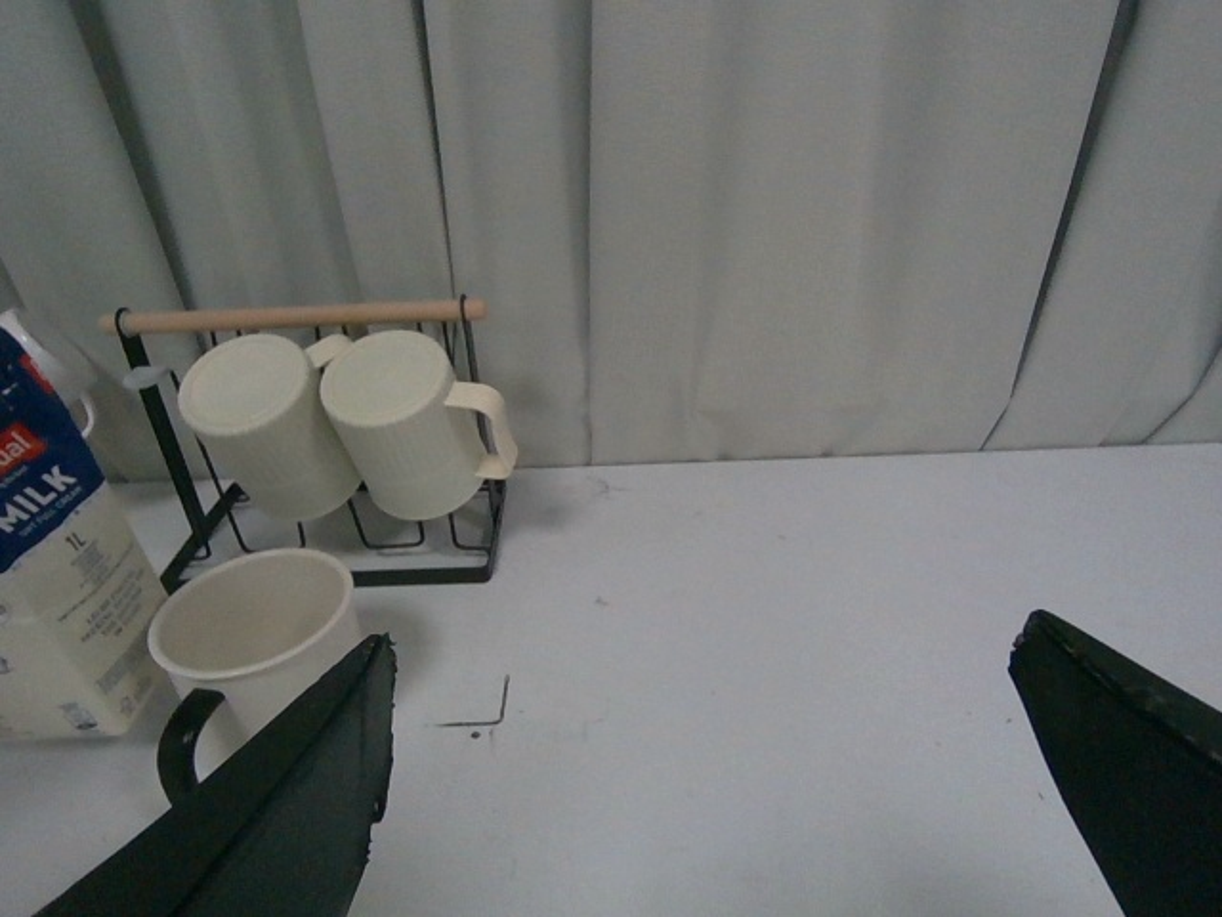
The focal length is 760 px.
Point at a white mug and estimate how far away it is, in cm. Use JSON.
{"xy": [260, 625], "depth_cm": 41.4}
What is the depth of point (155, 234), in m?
0.506
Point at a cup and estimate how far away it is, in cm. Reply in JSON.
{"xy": [401, 411], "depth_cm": 42.1}
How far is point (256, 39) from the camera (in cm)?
43.2
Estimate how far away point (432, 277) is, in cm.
51.6
